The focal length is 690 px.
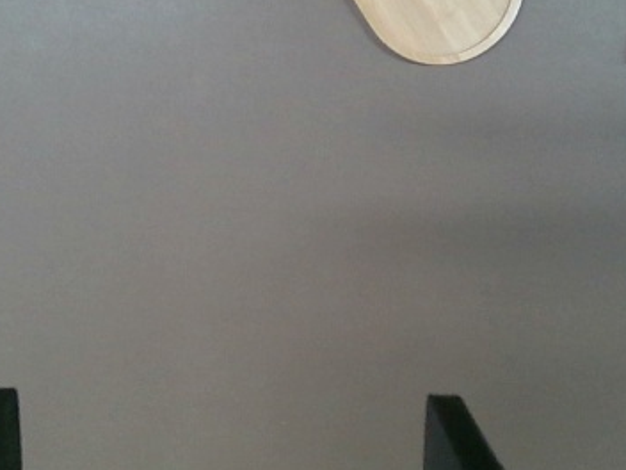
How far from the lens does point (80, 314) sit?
25.31 inches

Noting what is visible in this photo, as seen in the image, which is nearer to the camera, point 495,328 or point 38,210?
point 38,210

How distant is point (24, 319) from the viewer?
0.642 metres

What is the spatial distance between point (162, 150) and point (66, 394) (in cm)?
25.9

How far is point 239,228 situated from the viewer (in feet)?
2.052

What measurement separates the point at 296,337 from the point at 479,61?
0.979 feet

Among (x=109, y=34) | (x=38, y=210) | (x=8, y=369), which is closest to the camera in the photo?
(x=109, y=34)

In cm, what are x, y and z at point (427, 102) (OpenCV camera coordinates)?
(9.9, -11.6, 60.1)

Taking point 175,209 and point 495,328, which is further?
point 495,328

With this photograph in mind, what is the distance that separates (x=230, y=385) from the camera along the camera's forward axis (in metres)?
0.668

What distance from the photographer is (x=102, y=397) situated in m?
0.667

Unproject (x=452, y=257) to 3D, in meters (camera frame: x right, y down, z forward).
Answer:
(0.126, 0.019, 0.640)

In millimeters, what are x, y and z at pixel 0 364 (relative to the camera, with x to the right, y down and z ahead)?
(-300, 123, 654)

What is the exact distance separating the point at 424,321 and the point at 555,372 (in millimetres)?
135

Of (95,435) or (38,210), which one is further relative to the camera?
(95,435)

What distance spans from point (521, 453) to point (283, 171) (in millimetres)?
359

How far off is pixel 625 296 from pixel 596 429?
135 millimetres

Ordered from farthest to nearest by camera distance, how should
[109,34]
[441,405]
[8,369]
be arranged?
[8,369]
[109,34]
[441,405]

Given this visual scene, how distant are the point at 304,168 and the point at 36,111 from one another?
24.4cm

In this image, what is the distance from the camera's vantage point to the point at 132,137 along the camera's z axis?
59.9 cm

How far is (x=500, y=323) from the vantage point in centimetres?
66.0

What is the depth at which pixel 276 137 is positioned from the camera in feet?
1.981

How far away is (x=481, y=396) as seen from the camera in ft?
2.229
